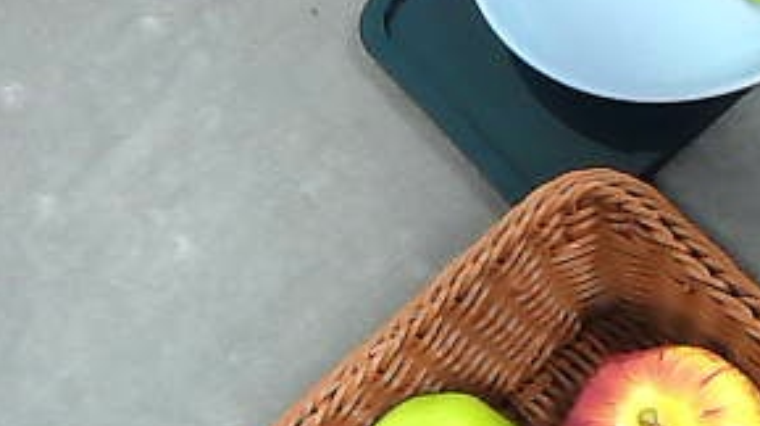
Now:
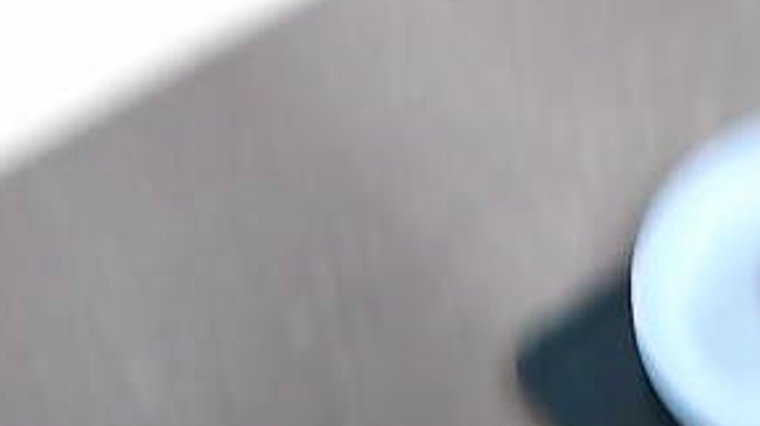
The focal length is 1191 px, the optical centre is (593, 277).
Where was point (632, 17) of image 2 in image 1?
out of view
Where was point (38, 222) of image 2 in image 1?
out of view
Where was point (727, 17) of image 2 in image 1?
out of view
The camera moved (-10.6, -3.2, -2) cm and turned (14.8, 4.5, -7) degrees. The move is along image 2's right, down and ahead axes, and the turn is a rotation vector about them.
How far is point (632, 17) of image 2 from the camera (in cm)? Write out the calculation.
Match in image 1: out of view, so can't triangulate
Depth ≈ 73.3 cm
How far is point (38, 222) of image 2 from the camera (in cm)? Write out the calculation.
Match in image 1: out of view, so can't triangulate
Depth ≈ 70.2 cm
